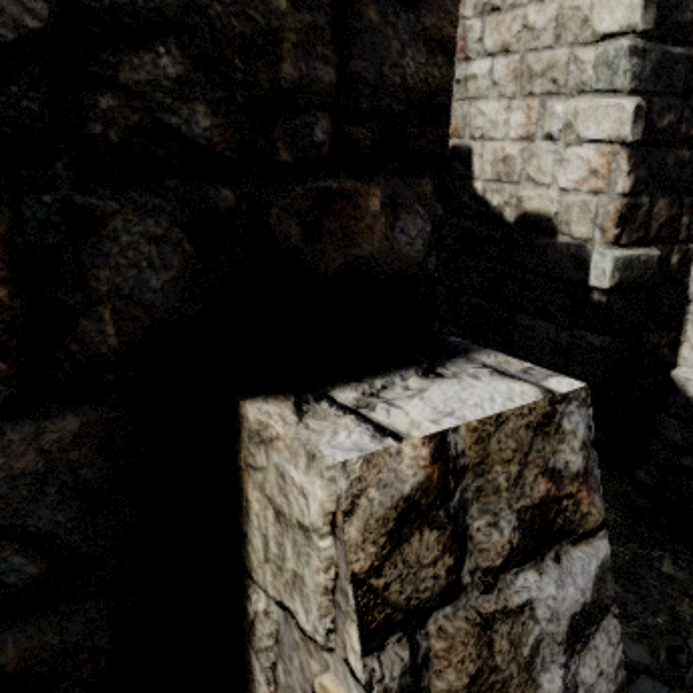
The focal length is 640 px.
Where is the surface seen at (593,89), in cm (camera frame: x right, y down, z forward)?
(206, -217, 527)

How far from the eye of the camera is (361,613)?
1.30 m

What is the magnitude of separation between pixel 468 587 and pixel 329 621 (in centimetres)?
31

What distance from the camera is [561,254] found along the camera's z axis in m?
5.87

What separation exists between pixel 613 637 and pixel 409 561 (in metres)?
0.71

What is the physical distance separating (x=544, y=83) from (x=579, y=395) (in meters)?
4.98

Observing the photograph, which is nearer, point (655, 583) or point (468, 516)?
point (468, 516)

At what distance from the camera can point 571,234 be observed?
580 centimetres

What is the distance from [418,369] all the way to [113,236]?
0.84 m

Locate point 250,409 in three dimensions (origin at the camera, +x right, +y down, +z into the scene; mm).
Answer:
(-217, 134, 1471)

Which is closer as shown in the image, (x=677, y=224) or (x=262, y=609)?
(x=262, y=609)

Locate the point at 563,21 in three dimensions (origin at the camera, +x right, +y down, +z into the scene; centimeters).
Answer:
(191, -289, 547)

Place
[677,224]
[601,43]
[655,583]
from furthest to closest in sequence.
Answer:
[677,224]
[601,43]
[655,583]

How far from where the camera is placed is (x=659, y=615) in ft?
12.6

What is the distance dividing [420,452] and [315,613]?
0.40m

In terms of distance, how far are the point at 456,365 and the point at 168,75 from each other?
40.3 inches

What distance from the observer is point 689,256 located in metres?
6.03

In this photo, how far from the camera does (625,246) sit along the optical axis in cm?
554

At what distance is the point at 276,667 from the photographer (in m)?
1.57

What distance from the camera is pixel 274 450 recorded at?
142 cm

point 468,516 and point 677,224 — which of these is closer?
point 468,516

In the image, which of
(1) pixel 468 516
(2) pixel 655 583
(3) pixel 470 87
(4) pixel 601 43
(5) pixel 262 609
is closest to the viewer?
(1) pixel 468 516

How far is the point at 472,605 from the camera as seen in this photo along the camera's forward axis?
146 cm
